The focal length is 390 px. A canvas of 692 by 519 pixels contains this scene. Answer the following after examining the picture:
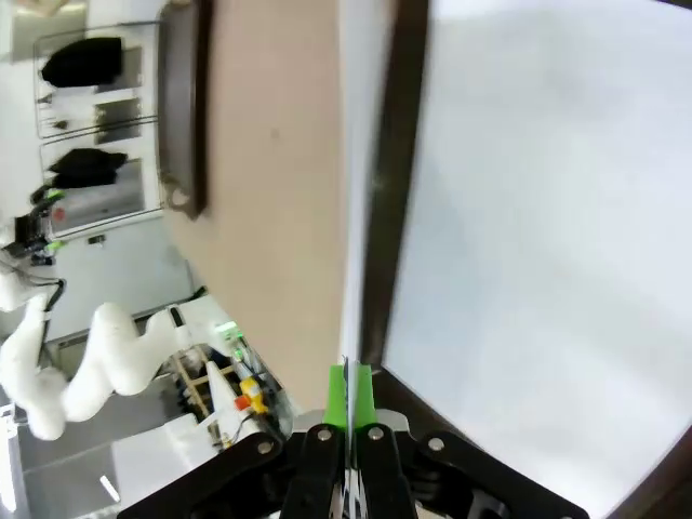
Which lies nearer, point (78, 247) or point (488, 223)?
point (488, 223)

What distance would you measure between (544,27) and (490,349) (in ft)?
0.659

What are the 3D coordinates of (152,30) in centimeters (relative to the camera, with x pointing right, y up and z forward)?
(-192.6, 235.7, 298.7)

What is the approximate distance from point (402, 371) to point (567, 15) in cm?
28.7

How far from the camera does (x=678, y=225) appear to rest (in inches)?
5.30

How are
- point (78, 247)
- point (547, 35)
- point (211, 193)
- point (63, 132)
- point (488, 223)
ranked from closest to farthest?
1. point (547, 35)
2. point (488, 223)
3. point (211, 193)
4. point (63, 132)
5. point (78, 247)

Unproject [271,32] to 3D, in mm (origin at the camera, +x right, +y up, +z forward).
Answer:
(-82, 254, 359)

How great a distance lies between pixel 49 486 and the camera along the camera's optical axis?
7.488 ft

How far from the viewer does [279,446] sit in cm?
9.3

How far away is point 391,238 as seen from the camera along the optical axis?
282 mm

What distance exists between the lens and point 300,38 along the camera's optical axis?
0.326m

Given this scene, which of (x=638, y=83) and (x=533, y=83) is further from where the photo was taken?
(x=533, y=83)

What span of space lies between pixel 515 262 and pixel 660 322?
0.307 feet

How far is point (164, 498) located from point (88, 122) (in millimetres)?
4242

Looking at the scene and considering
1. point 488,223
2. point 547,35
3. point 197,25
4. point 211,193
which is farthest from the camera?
point 211,193

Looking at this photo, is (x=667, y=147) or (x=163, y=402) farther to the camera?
(x=163, y=402)

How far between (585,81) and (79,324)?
5.212 m

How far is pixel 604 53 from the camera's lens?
0.457 ft

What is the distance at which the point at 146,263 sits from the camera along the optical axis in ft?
14.072

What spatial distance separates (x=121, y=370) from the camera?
30.57 inches

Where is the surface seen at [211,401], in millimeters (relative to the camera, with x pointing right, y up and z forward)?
(-1136, -1089, 2976)

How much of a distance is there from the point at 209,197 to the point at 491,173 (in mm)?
514

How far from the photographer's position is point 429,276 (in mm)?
273
